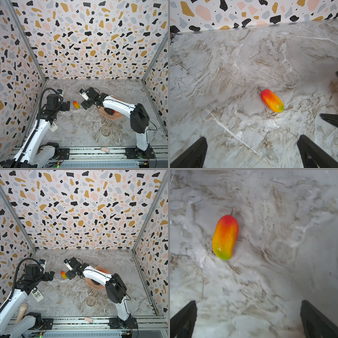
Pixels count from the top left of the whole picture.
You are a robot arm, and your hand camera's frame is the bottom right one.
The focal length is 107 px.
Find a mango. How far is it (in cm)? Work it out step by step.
Pixel: (225, 237)
Endpoints: (219, 257), (231, 216)
Apparent size = sqrt((231 - 219)^2 + (257 - 216)^2) = 43 px
True size: about 7.7 cm
Depth = focal length * true size / apparent size = 107 * 7.7 / 43 = 19.2 cm
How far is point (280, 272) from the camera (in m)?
0.228
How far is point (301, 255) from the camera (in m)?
0.241
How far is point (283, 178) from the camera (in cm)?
27.9
